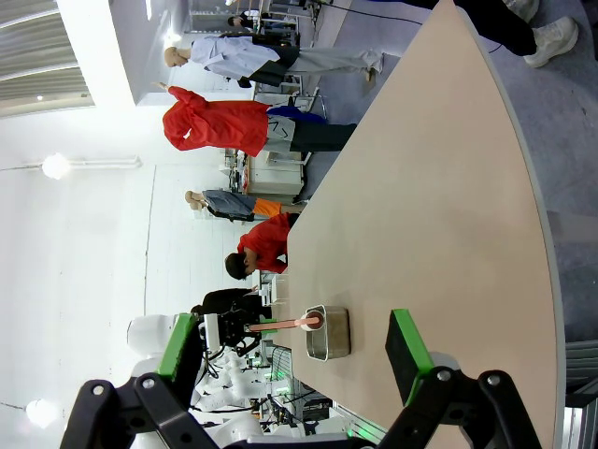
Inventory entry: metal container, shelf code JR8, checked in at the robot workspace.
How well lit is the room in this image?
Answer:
The room is brightly lit, with glowing lamps visible near the white walls and ceiling.
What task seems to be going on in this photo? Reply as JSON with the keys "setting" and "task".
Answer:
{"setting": "indoor robotics workspace", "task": "robot arms handling an item at a small metal container on a table"}
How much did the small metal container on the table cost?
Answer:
The photo doesn't show what the container cost, so I can't tell.
I need to know: is the pan near (327, 335) over 1 foot from the camera?
Answer:
yes
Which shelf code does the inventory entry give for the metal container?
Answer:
Shelf code JR8
